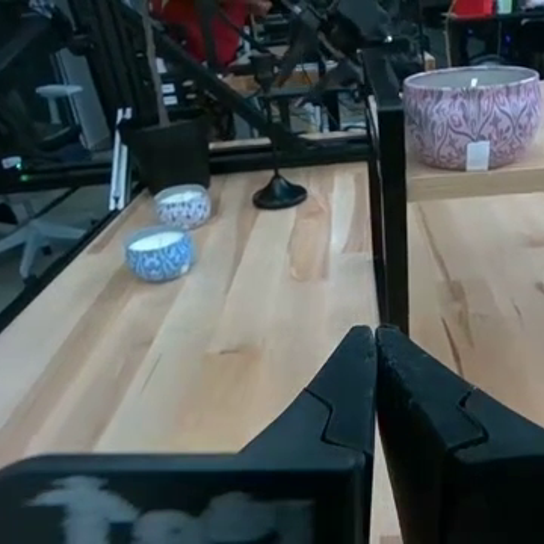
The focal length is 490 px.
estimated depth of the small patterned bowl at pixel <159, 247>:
45.0 cm
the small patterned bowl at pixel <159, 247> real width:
6.1 cm
